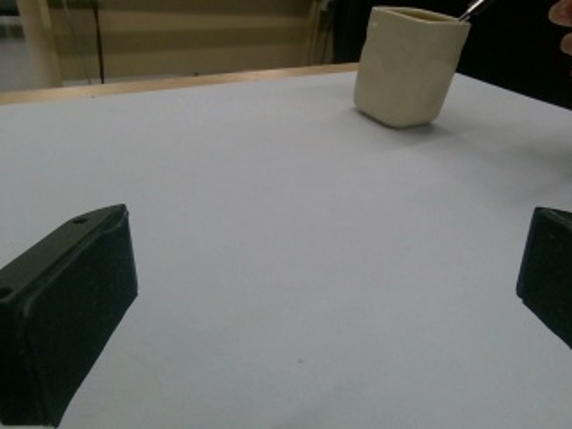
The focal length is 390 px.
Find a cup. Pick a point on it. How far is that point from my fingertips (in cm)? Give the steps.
Where the fingertips would meet: at (320, 221), depth ≈ 11.2 cm
Cup: at (415, 38), depth ≈ 36.3 cm
Ahead = object depth − fingertip depth = 36.3 − 11.2 = 25.1 cm
Right of the fingertips ≈ 11.2 cm
Down from the fingertips ≈ -16.8 cm
Total distance = √(ahead² + right² + down²) = √(25.1² + 11.2² + (-16.8)²) = 32.2 cm
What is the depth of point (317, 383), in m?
0.17
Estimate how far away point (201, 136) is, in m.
0.34
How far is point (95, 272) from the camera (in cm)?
7.4
